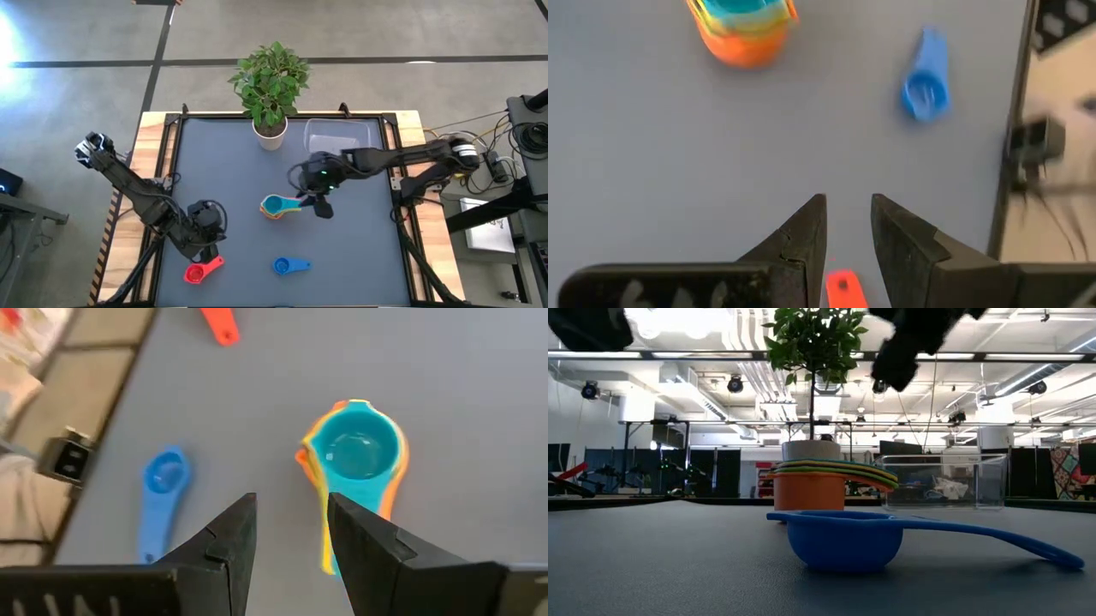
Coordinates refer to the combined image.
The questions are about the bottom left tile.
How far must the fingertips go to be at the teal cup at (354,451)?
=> About 16 cm.
